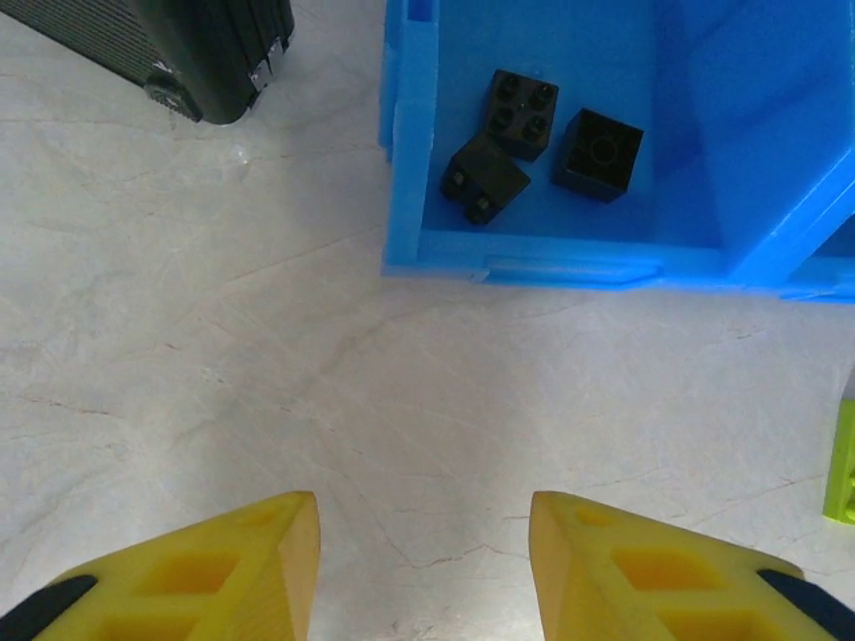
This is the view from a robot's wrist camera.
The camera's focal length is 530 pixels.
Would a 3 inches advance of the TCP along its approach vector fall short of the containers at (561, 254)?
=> yes
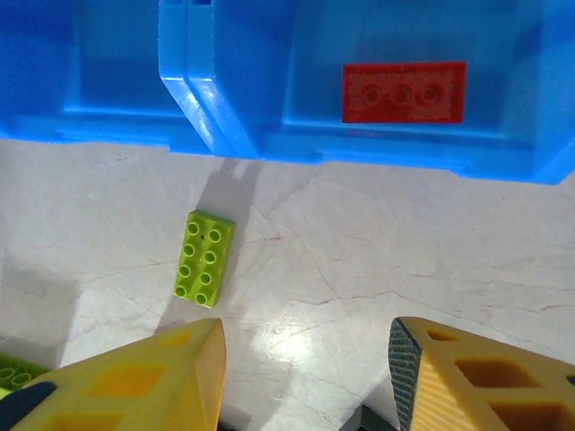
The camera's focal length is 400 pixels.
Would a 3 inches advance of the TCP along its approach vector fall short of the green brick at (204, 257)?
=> yes
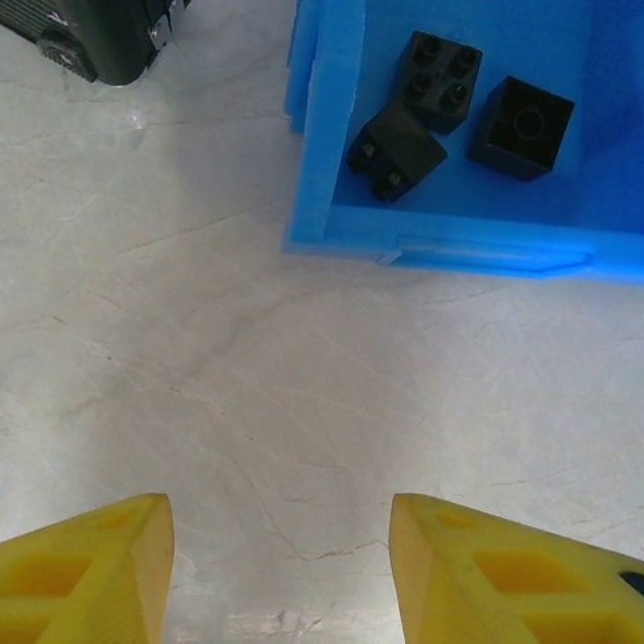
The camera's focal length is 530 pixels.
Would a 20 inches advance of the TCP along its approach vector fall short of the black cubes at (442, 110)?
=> no
